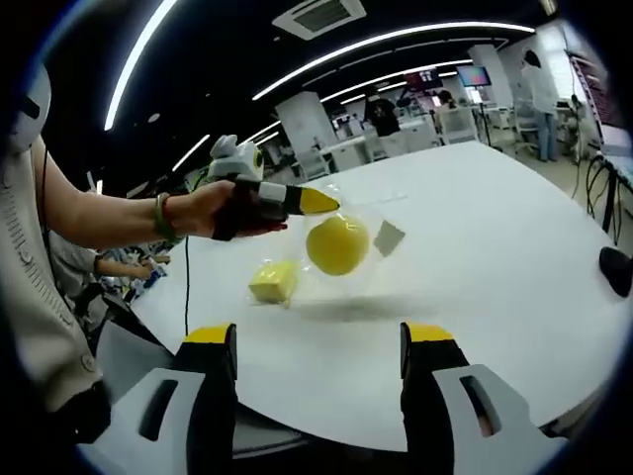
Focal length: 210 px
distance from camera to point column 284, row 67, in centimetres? About 327.9 cm.
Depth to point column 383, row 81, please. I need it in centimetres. 445.3 cm, roughly.
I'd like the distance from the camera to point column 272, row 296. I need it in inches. The camera is 15.1 in from point column 272, row 296.
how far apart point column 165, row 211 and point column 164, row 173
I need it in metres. About 6.170 m, straight-line.
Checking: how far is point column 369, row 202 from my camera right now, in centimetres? Depth: 62.8 cm.
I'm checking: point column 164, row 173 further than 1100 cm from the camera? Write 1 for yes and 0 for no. 0
